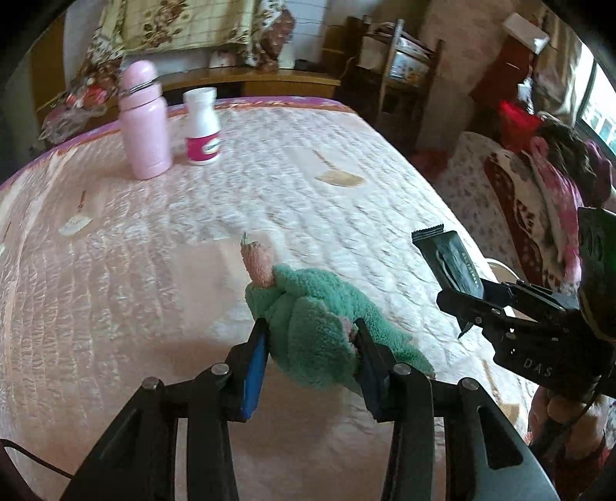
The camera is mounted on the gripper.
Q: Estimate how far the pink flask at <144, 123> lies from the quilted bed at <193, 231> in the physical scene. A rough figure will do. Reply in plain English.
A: That's roughly 16 cm.
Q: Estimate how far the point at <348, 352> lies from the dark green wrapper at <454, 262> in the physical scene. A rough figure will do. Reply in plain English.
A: That's roughly 12 cm.
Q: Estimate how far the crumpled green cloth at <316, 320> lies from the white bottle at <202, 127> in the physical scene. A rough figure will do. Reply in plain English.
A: That's roughly 29 cm.
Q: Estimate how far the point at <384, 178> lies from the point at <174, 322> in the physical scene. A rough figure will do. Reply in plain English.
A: That's roughly 34 cm.
